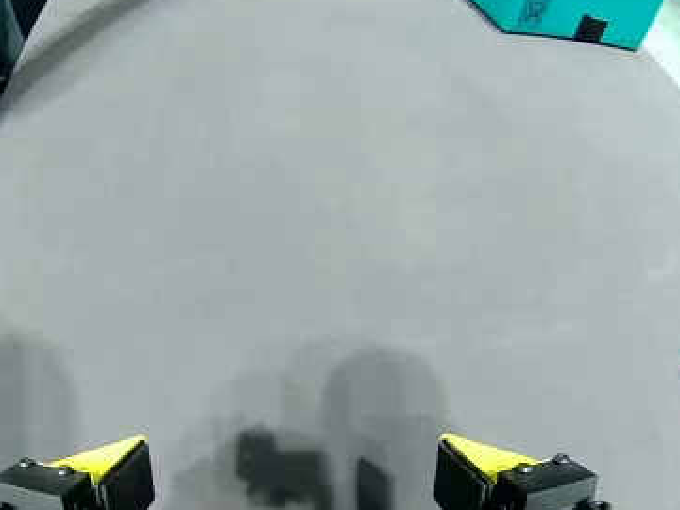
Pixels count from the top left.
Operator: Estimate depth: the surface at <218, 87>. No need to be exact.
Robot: 336mm
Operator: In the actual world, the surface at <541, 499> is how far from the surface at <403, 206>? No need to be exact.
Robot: 236mm
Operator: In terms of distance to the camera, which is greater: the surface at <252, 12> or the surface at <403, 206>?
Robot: the surface at <252, 12>
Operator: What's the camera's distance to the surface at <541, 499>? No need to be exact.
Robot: 62mm
